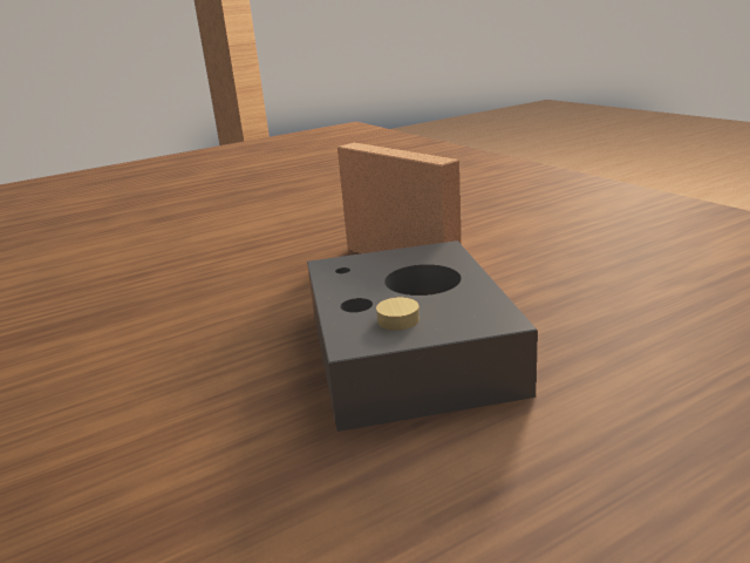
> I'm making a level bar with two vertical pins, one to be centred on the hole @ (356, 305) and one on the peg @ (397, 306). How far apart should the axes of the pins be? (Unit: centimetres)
about 3 cm
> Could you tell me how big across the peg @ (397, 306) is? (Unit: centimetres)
about 2 cm
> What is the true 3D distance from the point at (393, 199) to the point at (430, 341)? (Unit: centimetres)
about 17 cm
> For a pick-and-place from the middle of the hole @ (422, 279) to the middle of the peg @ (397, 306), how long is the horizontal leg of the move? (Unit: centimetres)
about 5 cm
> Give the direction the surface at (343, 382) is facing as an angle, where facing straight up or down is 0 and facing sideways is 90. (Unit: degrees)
about 90 deg
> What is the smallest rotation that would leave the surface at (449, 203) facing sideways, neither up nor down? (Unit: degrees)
about 0 deg
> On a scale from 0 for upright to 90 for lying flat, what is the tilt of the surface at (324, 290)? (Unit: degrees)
about 90 deg
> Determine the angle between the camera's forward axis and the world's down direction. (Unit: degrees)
about 66 deg
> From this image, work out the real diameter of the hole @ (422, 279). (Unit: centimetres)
about 4 cm
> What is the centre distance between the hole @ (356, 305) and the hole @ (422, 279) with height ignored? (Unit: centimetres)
about 4 cm
